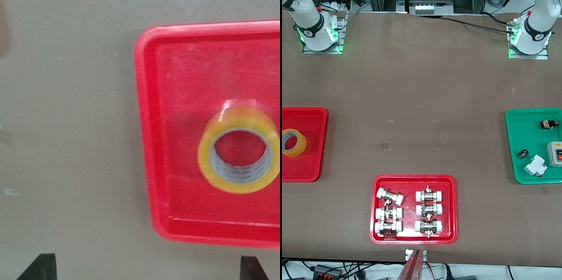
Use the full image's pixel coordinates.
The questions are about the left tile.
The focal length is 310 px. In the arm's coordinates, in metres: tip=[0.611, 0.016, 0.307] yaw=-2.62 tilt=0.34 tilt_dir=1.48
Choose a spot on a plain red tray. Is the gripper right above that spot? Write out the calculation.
Plain red tray: pixel (154, 156)
Going straight down, the gripper lands at: (205, 108)
Gap right in the image ≈ -0.072 m
Gap up in the image ≈ -0.071 m
Image right, in the arm's axes = (cos(yaw), sin(yaw)) = (cos(-2.62), sin(-2.62)) = (-0.867, -0.498)
Image up, in the arm's axes = (-sin(yaw), cos(yaw)) = (0.498, -0.867)
Move = gap right * image right + gap up * image up = -0.072 * (-0.867, -0.498) + (-0.071) * (0.498, -0.867) = (0.027, 0.097) m
Target = tip + move = (0.611, 0.016) + (0.027, 0.097) = (0.638, 0.113) m
Distance to move = sqrt(0.027^2 + 0.097^2) = 0.101 m
Lined up (within 0.02 m)? 0.101 >= 0.02, so no
